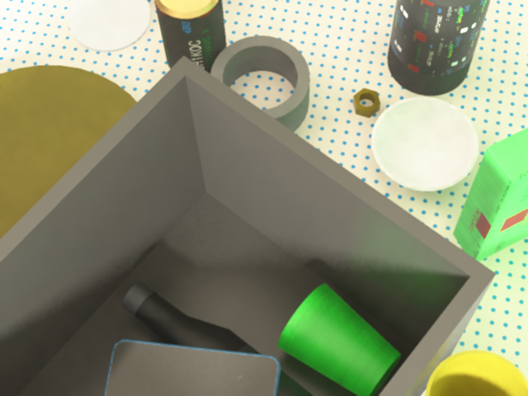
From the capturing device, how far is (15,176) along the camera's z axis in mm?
974

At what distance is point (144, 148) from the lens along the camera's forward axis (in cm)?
78.7

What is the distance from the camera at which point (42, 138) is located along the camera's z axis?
992 millimetres

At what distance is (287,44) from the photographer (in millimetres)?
982

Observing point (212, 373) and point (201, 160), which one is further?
point (201, 160)

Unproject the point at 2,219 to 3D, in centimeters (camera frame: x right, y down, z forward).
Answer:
(-26.1, 2.2, 95.4)

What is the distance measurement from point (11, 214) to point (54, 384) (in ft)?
0.597

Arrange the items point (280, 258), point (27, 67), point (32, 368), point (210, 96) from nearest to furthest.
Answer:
point (210, 96), point (32, 368), point (280, 258), point (27, 67)

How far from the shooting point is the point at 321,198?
0.769m

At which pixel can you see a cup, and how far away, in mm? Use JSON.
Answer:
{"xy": [338, 343], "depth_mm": 825}

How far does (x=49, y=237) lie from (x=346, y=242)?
9.63 inches

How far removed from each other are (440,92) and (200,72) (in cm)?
33.3

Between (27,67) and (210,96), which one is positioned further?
(27,67)

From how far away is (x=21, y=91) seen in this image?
1008 millimetres

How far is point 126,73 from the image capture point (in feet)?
3.375

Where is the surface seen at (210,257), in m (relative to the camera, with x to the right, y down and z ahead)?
(-0.052, 0.058, 0.933)

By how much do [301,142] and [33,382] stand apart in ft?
1.161

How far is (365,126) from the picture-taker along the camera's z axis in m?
0.994
